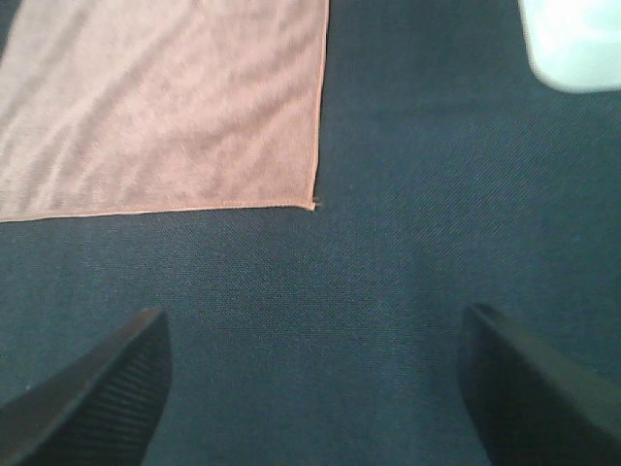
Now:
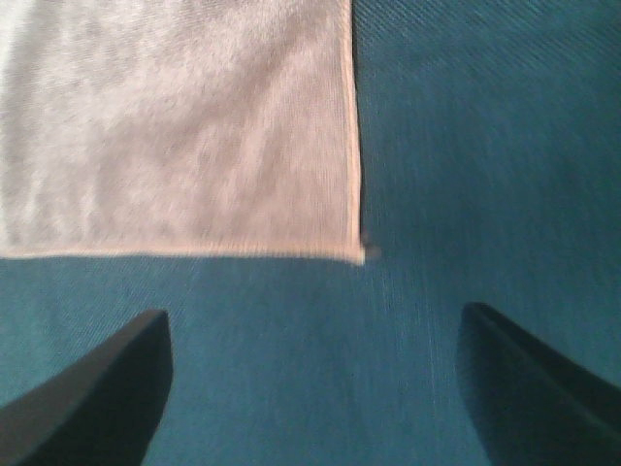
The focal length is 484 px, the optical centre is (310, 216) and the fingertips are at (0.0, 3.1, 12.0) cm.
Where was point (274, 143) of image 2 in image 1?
[268, 147]
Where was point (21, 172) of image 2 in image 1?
[81, 161]
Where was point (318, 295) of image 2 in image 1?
[282, 236]
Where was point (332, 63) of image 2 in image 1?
[308, 110]
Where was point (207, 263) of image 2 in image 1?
[208, 221]
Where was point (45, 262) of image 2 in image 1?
[75, 223]
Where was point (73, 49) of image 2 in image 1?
[147, 95]
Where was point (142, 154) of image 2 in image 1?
[179, 151]
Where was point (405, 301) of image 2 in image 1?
[337, 235]
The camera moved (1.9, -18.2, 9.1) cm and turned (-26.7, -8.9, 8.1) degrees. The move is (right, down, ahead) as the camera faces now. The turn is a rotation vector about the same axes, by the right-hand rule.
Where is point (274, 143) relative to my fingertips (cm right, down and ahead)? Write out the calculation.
In image 1: (268, 147)
Lens distortion: small
With the camera's turn undone = (268, 147) rotated by (26.7, 8.9, -8.1) degrees = (314, -117)
Disparity in y = -117 - 143 = -260 px
Pixels from centre = -117 - 216 = -333 px
Depth = (focal length · move down - pixels from centre · move ahead) / disparity = (484 · (-18.2) - (-333) · 9.1) / (-260) = (-8808.8 - (-3030.3)) / (-260) = -5778.5 / (-260) = 22.2 cm
Right of the camera = (x - centre x) · depth / focal length = (274 - 310) · 22.2 / 484 = -1.7 cm
Down from the camera = (y - centre y) · depth / focal length = (143 - 216) · 22.2 / 484 = -3.3 cm
Offset = (right, down, depth) - fingertips = (-1.7, -3.3, 22.2) - (0.0, 3.1, 12.0) = (-1.7, -6.4, 10.2) cm
Is that point where the fingertips would close? no
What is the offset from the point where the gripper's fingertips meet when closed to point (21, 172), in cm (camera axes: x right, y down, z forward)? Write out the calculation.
In image 1: (81, 161)
Lens distortion: small
With the camera's turn undone = (81, 161) rotated by (26.7, 8.9, -8.1) degrees = (117, -53)
Disparity in y = -53 - 172 = -225 px
Pixels from centre = -53 - 216 = -269 px
Depth = (focal length · move down - pixels from centre · move ahead) / disparity = (484 · (-18.2) - (-269) · 9.1) / (-225) = (-8808.8 - (-2447.9)) / (-225) = -6360.9 / (-225) = 28.3 cm
Right of the camera ≈ -16.7 cm
Down from the camera ≈ -2.5 cm
Offset = (right, down, depth) - fingertips = (-16.7, -2.5, 28.3) - (0.0, 3.1, 12.0) = (-16.7, -5.6, 16.3) cm
Is that point where the fingertips would close? no
